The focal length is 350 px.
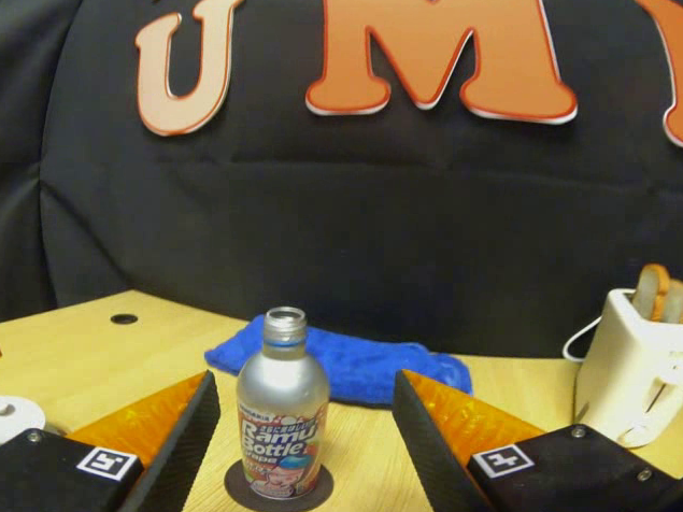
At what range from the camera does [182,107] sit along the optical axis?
508 mm

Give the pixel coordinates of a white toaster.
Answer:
[642,363]

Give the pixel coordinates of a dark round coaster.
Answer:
(304, 501)

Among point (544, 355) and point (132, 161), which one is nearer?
point (544, 355)

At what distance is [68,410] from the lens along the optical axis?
0.879ft

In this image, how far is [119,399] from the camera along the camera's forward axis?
32.0cm

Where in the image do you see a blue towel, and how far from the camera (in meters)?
(352, 368), 0.385 meters

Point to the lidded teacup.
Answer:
(5, 416)

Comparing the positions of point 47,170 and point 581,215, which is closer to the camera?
point 581,215

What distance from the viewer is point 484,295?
17.89 inches

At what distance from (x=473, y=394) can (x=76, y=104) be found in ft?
3.411

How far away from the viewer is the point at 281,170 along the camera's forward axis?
48.8 centimetres

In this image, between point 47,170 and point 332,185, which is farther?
point 47,170

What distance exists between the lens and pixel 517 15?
11.82 inches

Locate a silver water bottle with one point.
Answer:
(282,422)

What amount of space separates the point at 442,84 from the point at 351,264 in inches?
12.12

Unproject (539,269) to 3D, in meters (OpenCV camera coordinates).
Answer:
(0.270, 0.025, 0.414)

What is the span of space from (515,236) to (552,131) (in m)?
0.160

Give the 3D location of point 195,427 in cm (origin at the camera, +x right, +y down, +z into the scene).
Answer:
(-5.1, 7.3, 10.4)

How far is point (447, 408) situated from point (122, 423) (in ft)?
0.384

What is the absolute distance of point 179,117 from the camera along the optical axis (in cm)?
51.6

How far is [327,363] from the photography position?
40.1cm
